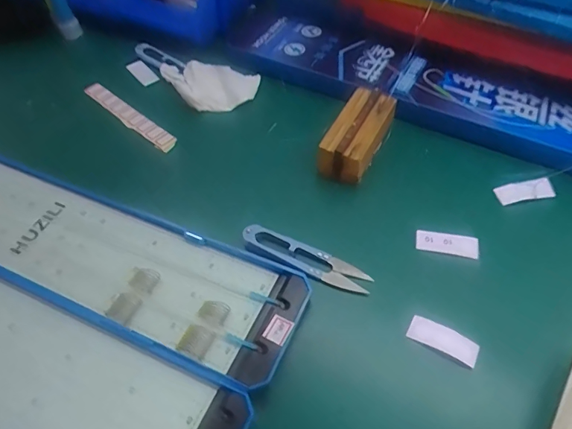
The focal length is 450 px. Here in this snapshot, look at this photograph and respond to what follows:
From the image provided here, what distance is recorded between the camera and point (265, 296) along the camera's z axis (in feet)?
1.04

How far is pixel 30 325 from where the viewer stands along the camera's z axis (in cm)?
31.1

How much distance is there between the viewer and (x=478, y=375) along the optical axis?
32.5 centimetres

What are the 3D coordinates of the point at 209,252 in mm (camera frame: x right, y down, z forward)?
(-58, 29, 341)

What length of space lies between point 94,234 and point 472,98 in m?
0.36

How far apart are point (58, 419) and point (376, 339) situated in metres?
0.21

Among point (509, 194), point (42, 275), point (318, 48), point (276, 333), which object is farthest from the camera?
point (318, 48)

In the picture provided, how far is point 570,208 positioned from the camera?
1.198ft

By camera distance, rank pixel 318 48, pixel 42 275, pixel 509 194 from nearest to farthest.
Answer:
pixel 42 275 < pixel 509 194 < pixel 318 48

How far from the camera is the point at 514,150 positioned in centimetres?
38.8

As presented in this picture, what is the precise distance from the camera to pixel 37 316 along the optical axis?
31.4 cm

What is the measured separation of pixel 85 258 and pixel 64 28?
0.30 meters

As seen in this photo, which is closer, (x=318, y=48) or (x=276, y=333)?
(x=276, y=333)

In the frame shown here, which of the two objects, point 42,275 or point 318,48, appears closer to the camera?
point 42,275

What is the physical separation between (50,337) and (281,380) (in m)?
0.16

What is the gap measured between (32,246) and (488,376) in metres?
0.36

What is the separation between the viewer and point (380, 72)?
0.45 meters

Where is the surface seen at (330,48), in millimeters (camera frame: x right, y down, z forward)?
(47, -176, 474)

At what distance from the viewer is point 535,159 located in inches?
15.11

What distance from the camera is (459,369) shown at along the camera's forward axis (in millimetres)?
326

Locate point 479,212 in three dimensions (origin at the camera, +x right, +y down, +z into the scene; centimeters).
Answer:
(16.2, -0.2, 37.6)

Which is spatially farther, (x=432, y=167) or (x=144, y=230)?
(x=432, y=167)

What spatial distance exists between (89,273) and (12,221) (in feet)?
0.31
